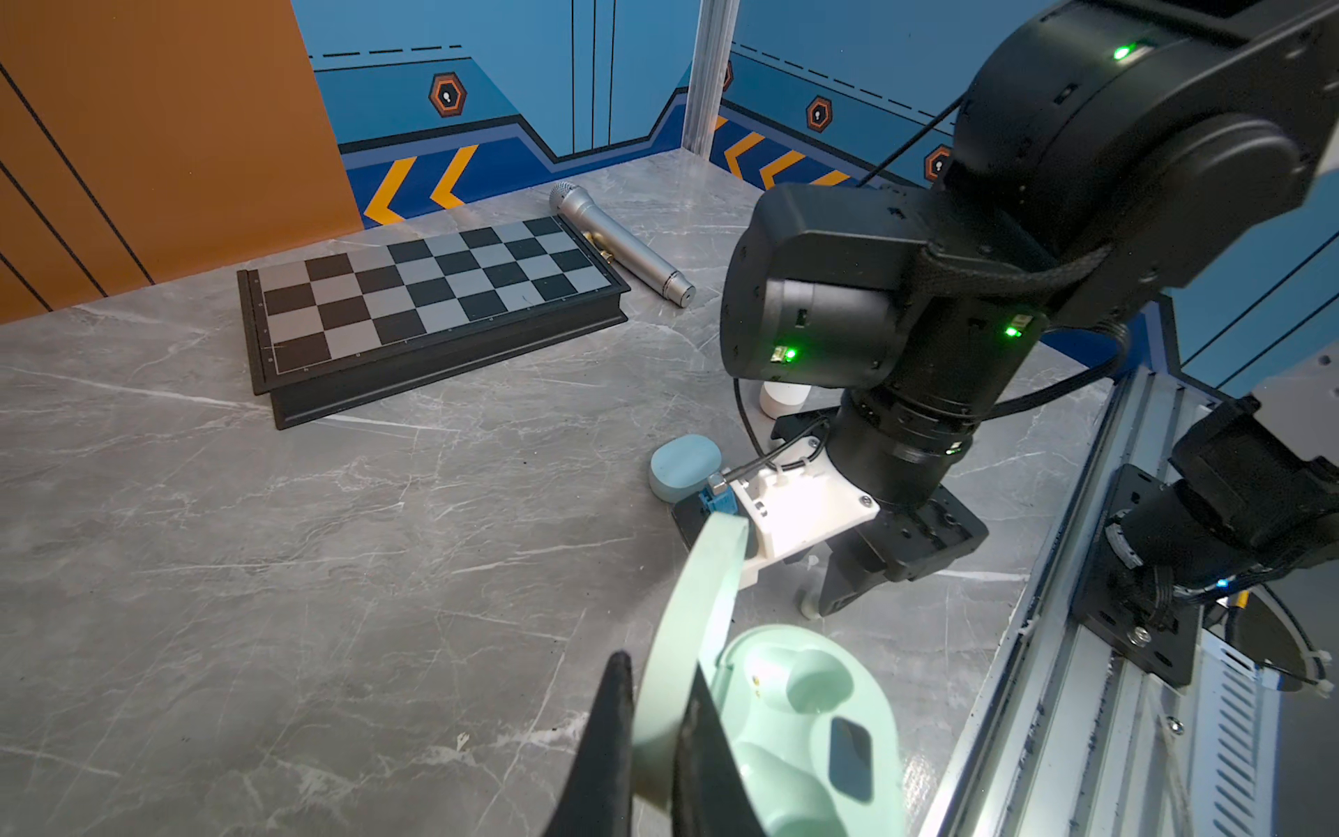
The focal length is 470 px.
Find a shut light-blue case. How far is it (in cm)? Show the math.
Position in the image: (684, 468)
Opposite edges: (649, 484), (719, 449)
Size in pixels = √((719 − 649)² + (484 − 449)²) = 78 px
True size ≈ 6.2 cm
Distance from the camera = focal length × true size ÷ size in pixels = 470 × 6.2 ÷ 78 = 37.4 cm
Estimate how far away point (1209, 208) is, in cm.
12.7
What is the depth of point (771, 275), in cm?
16.9
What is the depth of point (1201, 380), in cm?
54.2
